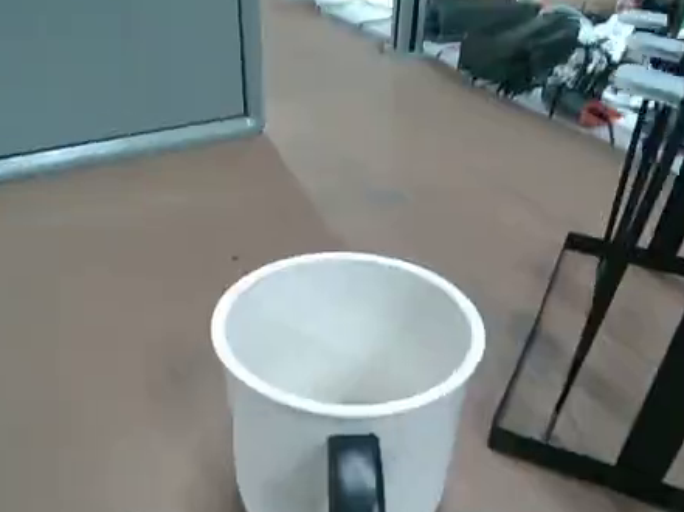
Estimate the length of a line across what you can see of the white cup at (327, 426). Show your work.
Real span ≈ 7.8 cm
Edge pixels: (229, 398), (448, 461)
Span in pixels = √((448 − 229)² + (461 − 398)²) = 228 px
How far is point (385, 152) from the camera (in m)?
0.593
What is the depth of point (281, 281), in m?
0.239
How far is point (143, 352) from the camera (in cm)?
32.7
